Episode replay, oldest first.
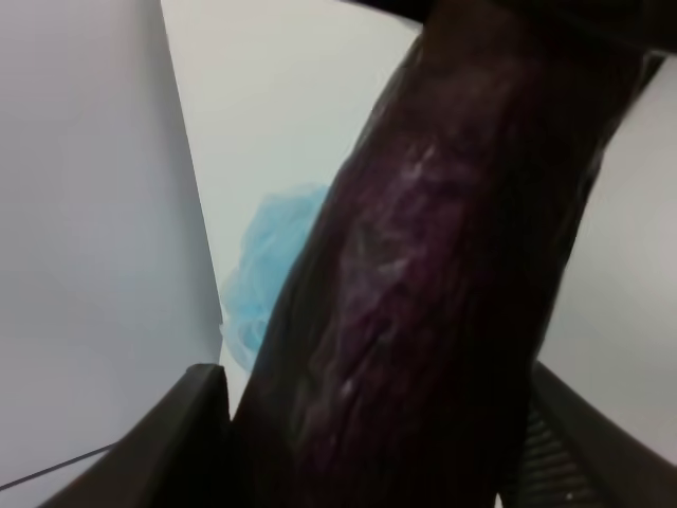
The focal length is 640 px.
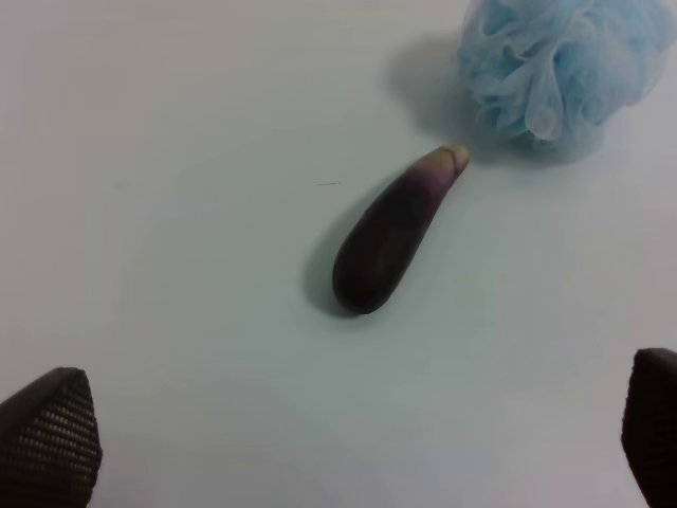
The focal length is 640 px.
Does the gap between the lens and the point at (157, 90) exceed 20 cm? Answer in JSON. {"value": true}
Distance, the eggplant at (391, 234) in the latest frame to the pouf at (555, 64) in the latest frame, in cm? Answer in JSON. {"value_cm": 15.0}
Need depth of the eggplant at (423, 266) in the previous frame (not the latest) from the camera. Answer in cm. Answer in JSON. {"value_cm": 8.2}
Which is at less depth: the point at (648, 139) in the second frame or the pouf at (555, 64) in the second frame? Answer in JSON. {"value": "pouf at (555, 64) in the second frame"}
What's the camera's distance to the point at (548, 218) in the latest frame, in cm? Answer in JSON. {"value_cm": 44.6}
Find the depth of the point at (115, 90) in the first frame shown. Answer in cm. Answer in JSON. {"value_cm": 57.5}
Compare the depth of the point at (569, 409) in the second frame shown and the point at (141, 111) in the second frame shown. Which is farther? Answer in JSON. {"value": "point at (141, 111) in the second frame shown"}
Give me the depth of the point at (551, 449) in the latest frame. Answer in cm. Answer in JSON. {"value_cm": 36.0}
